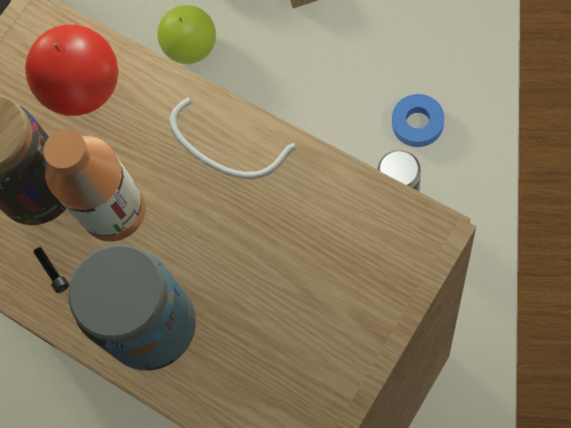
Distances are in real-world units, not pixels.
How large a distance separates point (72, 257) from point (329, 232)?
0.691ft

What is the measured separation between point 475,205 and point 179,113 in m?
0.598

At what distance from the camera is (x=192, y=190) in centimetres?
85.1

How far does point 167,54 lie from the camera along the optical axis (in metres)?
1.439

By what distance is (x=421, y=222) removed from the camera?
82.1cm

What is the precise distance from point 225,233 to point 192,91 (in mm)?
133

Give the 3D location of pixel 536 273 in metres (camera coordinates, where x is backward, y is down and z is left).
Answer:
(-2.008, 0.116, -0.492)

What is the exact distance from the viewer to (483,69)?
1426 millimetres

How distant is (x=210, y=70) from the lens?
1.471 metres

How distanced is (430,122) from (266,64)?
0.826 feet

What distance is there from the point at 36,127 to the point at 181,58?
67.9 cm

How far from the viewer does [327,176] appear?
842 mm

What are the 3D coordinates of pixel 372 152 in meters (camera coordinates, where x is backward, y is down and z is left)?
(-1.403, -0.084, -0.119)

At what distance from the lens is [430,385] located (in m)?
1.247

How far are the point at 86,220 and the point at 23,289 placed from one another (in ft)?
0.303

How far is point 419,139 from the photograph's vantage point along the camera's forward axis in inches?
54.36

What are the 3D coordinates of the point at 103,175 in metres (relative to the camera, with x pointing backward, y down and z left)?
(-0.754, -0.028, 0.133)

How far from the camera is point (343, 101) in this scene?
4.700 ft
